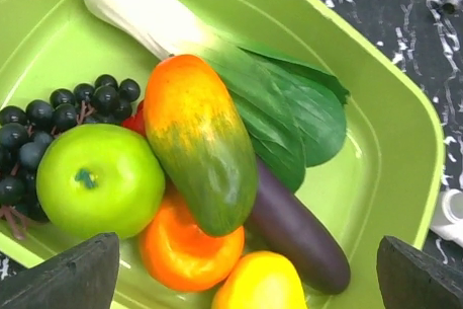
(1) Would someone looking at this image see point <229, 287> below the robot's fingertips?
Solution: yes
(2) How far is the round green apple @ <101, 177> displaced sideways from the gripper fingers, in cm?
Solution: left by 8.5 cm
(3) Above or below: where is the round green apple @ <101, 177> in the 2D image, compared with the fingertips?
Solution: above
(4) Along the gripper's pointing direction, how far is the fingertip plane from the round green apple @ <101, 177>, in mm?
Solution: 85 mm
